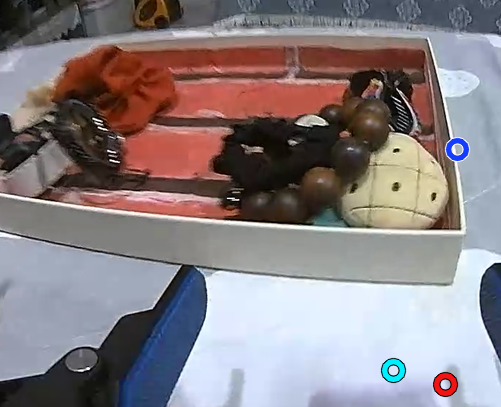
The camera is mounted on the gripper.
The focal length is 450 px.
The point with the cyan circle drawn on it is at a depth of 16.4 centimetres.
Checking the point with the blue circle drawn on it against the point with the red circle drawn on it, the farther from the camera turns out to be the point with the blue circle drawn on it.
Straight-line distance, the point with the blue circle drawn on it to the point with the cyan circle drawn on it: 16.3 centimetres.
